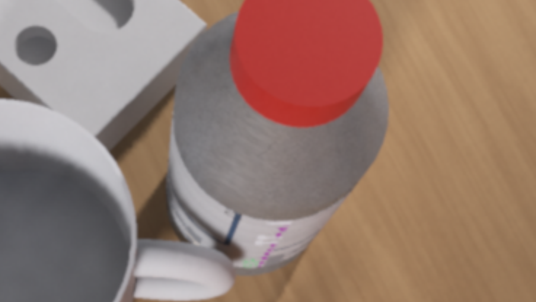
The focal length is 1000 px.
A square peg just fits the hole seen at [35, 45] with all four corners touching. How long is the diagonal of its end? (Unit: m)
Approximately 0.013 meters.
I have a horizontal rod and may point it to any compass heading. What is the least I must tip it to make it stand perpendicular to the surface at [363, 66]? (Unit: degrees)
Approximately 90 degrees.
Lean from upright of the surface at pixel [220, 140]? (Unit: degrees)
Approximately 26 degrees.
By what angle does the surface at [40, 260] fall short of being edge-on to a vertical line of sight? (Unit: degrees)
Approximately 90 degrees.
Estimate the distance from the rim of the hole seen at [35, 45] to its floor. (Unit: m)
Approximately 0.008 meters.
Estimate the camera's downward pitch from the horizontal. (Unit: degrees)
Approximately 71 degrees.
